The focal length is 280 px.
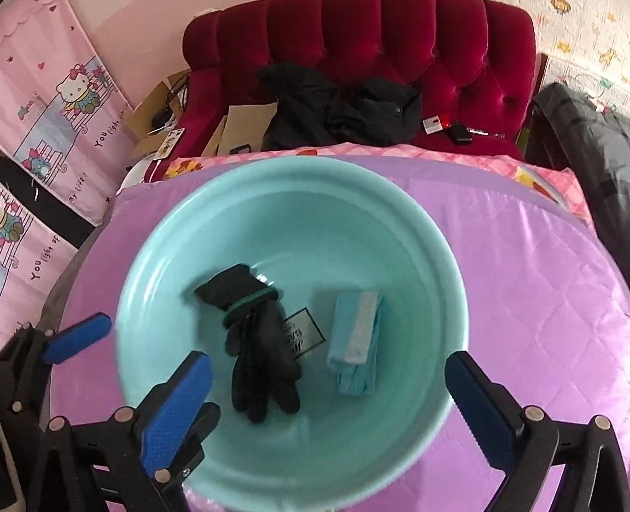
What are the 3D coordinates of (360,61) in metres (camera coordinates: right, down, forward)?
(0.136, -0.627, 0.746)

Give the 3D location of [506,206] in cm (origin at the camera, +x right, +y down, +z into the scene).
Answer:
(22.3, -6.1, 27.4)

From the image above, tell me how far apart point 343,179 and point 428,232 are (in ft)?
0.272

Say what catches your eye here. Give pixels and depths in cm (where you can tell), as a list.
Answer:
- folded blue face mask (357, 339): 21.3 cm
- green cuff band (247, 300)
- purple quilted cover (543, 298): 21.6 cm
- red tufted sofa (405, 44): 67.6 cm
- turquoise basin (428, 247): 18.1 cm
- grey plaid bed (629, 217)

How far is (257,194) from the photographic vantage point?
25.4 cm

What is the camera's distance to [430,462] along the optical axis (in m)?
0.182

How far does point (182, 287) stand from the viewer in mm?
257

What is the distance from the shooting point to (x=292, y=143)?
742 millimetres

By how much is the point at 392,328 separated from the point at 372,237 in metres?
0.079

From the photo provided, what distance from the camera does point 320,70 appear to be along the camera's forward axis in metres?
0.802

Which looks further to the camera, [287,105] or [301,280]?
[287,105]

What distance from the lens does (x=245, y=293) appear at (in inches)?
9.65

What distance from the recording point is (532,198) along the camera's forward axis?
0.271 m

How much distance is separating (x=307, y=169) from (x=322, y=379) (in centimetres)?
18.3

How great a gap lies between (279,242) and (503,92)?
3.138ft

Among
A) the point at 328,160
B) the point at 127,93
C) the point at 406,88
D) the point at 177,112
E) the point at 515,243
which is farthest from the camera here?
the point at 127,93

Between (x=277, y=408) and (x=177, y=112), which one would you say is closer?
(x=277, y=408)

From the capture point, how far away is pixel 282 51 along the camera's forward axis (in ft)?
2.511
